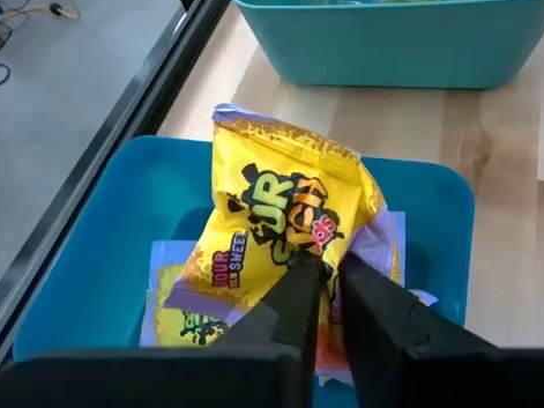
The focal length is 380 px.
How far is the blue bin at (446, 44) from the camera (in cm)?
23.1
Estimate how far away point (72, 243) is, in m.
0.186
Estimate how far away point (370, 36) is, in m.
0.221
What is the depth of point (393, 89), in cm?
27.0
